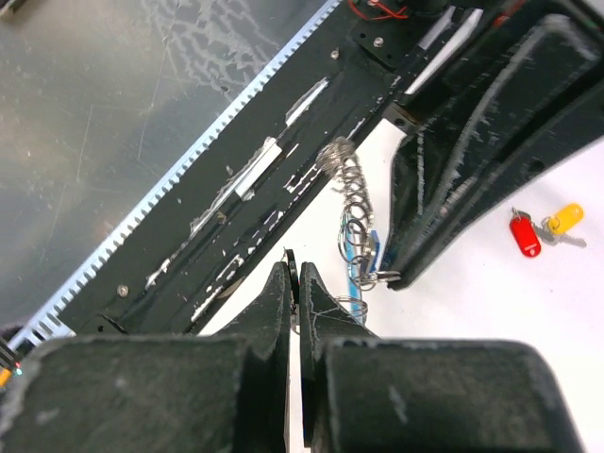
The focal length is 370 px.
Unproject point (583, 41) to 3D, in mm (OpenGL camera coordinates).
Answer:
(98, 65, -127)

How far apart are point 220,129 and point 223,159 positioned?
0.036 metres

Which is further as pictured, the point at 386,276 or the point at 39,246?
the point at 39,246

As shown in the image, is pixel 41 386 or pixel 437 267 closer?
pixel 41 386

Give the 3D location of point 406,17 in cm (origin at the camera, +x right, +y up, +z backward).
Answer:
(12.4, 24.9, -43.3)

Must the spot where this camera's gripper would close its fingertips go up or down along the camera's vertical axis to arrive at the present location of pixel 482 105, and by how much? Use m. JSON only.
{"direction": "up", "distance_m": 0.066}

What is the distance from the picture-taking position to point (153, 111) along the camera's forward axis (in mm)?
409

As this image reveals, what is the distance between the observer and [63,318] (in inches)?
14.71

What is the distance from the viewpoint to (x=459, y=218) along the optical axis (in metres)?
0.166

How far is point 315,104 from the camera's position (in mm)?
420

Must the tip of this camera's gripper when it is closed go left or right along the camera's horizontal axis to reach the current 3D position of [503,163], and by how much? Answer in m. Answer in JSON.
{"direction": "right", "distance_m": 0.089}

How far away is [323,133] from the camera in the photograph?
41.7cm

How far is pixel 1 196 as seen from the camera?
0.389m

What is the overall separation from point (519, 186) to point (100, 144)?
0.404 meters

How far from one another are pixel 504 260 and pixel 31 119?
1.792 ft

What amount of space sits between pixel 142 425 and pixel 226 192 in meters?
0.380

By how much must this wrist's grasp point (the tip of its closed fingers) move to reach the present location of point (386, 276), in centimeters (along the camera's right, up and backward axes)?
(4.2, -0.6, -2.7)

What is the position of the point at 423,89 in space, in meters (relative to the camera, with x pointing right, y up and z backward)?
(0.063, 0.072, -0.190)

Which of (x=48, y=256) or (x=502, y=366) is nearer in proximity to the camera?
(x=502, y=366)

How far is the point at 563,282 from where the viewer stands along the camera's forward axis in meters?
0.409

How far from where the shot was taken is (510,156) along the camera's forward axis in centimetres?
15.8

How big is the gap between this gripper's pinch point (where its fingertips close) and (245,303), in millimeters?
256

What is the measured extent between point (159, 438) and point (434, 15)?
20.37 inches

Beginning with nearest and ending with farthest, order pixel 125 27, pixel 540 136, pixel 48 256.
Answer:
pixel 540 136, pixel 48 256, pixel 125 27

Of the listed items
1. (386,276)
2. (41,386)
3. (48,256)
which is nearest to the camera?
(41,386)

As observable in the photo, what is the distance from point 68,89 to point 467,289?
0.495 meters

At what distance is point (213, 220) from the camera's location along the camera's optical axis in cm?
39.8
